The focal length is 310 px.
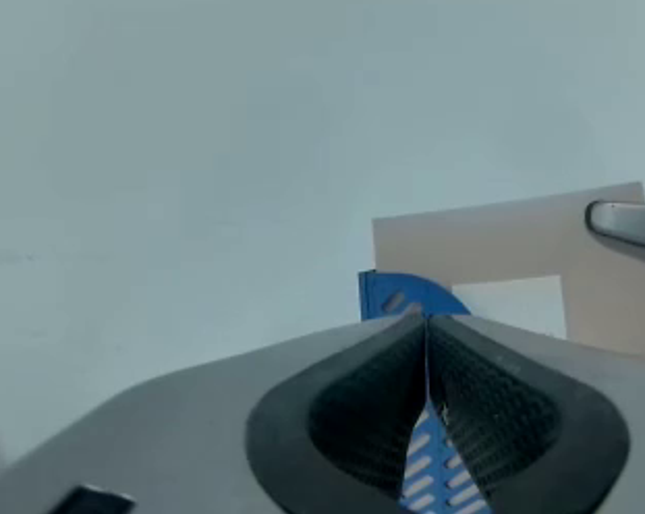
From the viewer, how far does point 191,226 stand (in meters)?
0.487

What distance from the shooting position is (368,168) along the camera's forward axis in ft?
1.602

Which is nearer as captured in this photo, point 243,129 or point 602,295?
point 602,295

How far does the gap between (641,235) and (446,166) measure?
371 mm

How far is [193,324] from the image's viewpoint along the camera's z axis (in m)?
0.496

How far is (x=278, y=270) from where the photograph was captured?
1.621ft

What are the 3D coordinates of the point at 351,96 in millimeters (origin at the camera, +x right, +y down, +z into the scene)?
(38, -265, 478)

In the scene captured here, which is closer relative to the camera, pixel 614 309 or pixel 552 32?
pixel 614 309

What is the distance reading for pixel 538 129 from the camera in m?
0.493

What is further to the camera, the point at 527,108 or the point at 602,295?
the point at 527,108

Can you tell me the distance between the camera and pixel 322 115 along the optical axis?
1.574 feet

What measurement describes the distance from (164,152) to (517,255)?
50.6 centimetres

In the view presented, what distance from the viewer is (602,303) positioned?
187mm

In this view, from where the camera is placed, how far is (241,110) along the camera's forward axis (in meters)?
0.476

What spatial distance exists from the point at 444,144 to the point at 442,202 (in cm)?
10.6

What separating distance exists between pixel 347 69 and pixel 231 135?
0.224 meters

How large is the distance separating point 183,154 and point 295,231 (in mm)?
212

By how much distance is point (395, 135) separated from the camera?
0.485 metres

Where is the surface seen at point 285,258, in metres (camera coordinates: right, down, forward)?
(-0.056, 0.002, 0.493)

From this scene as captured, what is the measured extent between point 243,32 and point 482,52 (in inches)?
18.37

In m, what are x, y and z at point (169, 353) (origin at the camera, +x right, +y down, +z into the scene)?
(-0.235, 0.152, 0.497)
